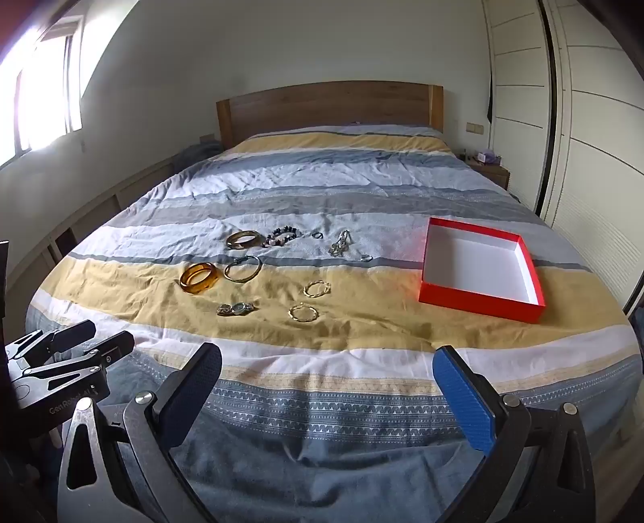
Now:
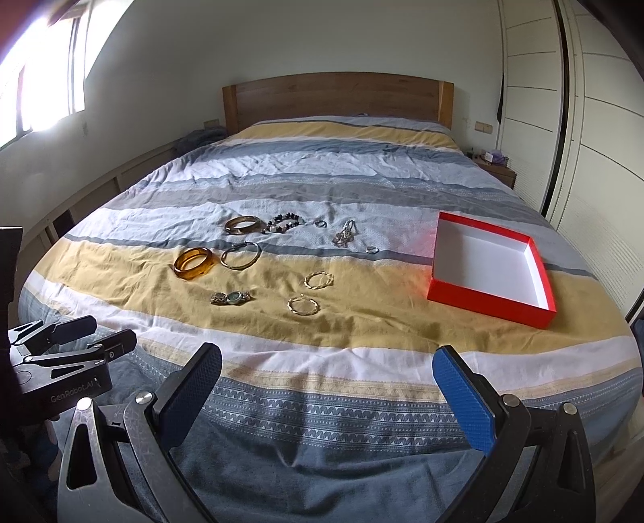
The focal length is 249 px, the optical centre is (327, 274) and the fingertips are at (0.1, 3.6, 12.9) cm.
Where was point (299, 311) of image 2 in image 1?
[299, 318]
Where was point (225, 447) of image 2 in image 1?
[235, 446]
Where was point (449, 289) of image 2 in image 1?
[440, 291]
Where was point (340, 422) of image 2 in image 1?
[340, 416]
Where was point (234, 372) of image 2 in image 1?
[242, 376]
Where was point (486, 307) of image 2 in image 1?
[477, 306]
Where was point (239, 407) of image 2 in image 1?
[247, 407]
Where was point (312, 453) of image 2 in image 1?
[316, 446]
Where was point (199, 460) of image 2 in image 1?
[212, 458]
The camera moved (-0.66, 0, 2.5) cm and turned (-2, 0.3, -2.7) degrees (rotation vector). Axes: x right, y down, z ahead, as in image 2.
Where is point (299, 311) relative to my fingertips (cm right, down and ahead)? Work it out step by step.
Match in image 1: (299, 318)
Lens distortion: small
Corrected for the turn = (299, 318) rotated by (2, -0.3, 2.7) degrees = (296, 308)
Shift in x = 296 - 299 = -3 px, too small to triangulate
Estimated depth ≈ 30.9 cm
Right of the camera ≈ -3.6 cm
Down from the camera ≈ 4.7 cm
From the fingertips = (right, down, depth) - fingertips = (-3.6, 4.7, 30.9) - (0.1, 3.6, 12.9) = (-3.7, 1.1, 18.0) cm
Between the fingers? no
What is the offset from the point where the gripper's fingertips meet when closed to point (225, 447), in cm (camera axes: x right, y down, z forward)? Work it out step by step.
Match in image 1: (235, 446)
Lens distortion: too large to triangulate
Estimated depth ≈ 17.1 cm
Right of the camera ≈ -9.3 cm
Down from the camera ≈ 15.8 cm
From the fingertips = (right, down, depth) - fingertips = (-9.3, 15.8, 17.1) - (0.1, 3.6, 12.9) = (-9.4, 12.2, 4.2) cm
Between the fingers? no
